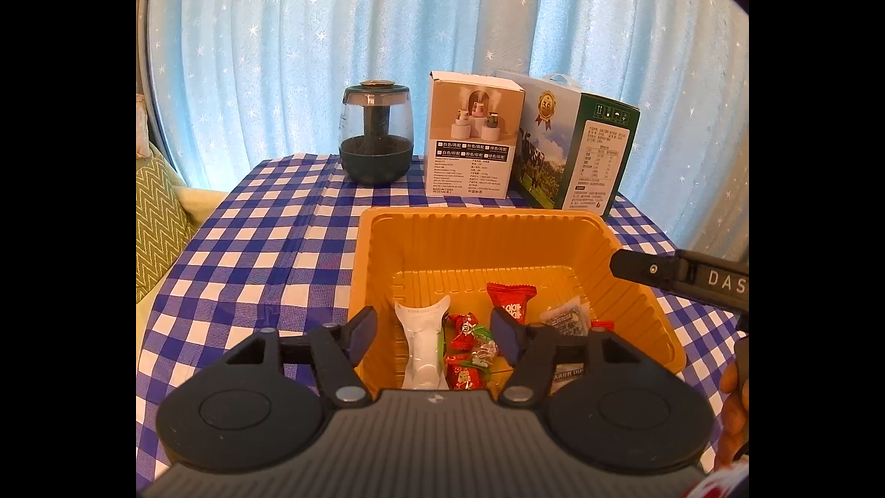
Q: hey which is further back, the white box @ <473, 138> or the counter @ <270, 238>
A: white box
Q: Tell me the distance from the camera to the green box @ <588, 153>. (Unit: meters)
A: 0.341
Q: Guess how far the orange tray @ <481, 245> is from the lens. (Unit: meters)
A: 0.302
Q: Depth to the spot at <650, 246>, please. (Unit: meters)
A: 0.384
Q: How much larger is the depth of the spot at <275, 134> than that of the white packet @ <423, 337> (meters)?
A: 0.524
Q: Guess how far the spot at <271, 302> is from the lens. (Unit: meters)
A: 0.255
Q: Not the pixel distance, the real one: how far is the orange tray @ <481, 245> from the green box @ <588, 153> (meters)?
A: 0.209
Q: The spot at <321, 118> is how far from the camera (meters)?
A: 0.705
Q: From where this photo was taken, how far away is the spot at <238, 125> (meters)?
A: 0.718
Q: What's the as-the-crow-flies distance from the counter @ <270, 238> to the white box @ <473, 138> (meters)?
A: 0.317
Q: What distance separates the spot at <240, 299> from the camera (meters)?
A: 0.251
